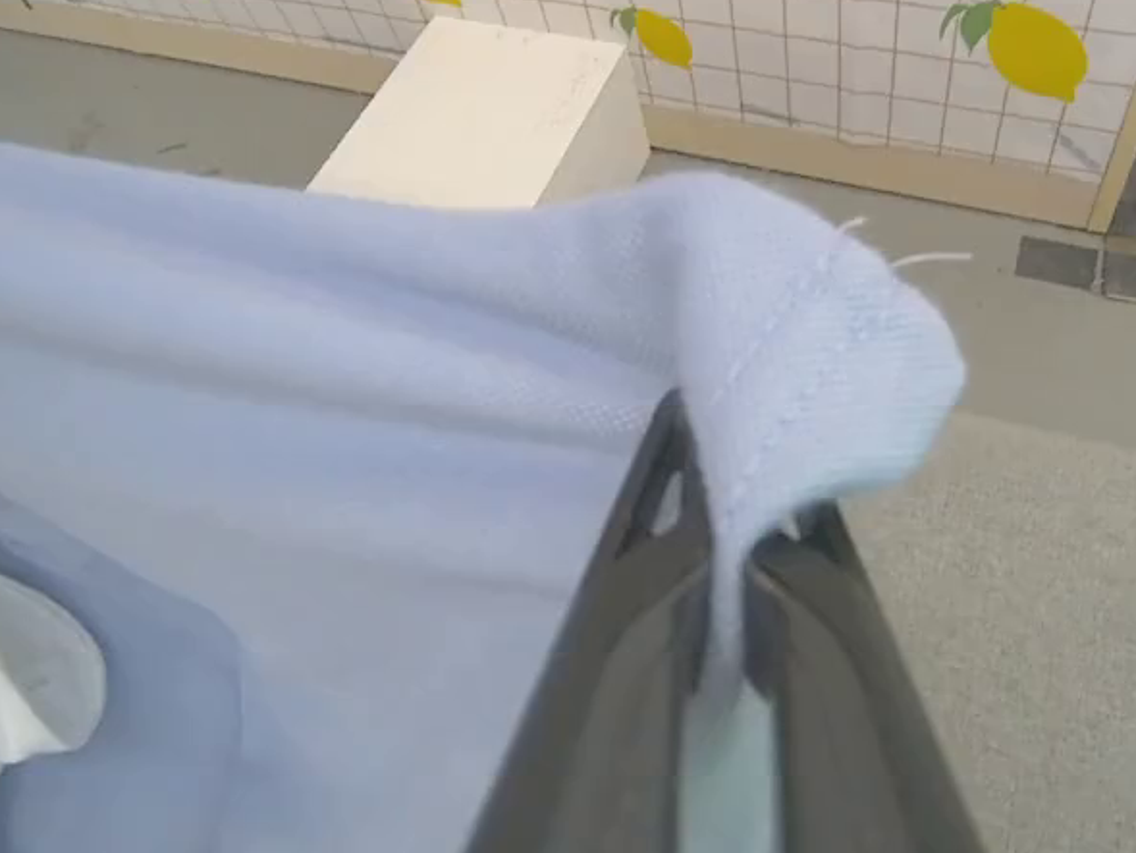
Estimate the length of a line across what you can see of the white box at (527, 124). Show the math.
True span ~ 27.9 cm
Opposite edges: (370, 101), (649, 143)
Span in pixels = sqrt((649 - 370)**2 + (143 - 101)**2) = 282 px
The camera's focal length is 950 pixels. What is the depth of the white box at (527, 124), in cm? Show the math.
Depth = focal length * true span / span in pixels = 950 * 27.9 / 282 = 94.0 cm
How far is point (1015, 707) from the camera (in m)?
0.34
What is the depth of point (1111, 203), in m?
0.87
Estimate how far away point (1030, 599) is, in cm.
37.0
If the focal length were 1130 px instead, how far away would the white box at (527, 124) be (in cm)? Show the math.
Depth = focal length * true span / span in pixels = 1130 * 27.9 / 282 = 111.8 cm
